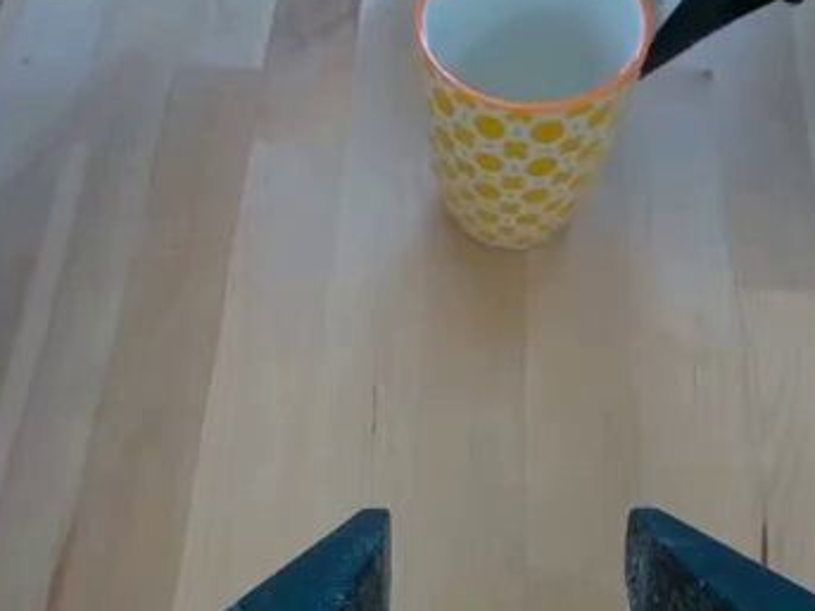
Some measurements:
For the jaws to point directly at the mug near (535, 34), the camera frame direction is up.
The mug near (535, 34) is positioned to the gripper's right.
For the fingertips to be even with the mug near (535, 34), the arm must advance 25.5 cm.
